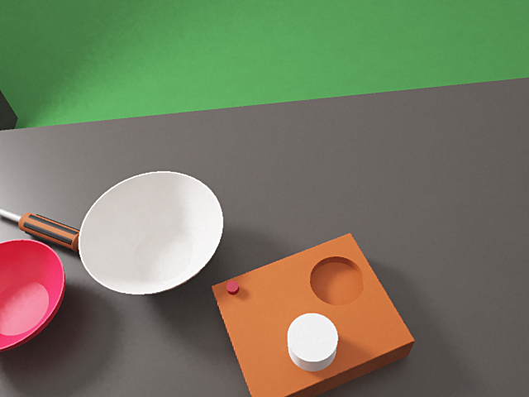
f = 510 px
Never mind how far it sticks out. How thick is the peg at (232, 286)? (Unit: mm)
10
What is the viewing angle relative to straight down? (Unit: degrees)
36
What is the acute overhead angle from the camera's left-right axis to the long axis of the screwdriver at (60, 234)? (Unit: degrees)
24
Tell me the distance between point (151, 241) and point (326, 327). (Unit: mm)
209
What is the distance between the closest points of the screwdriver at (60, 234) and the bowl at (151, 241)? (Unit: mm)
30
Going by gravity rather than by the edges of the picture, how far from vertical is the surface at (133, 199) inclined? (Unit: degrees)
35
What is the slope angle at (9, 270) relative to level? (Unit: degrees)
42
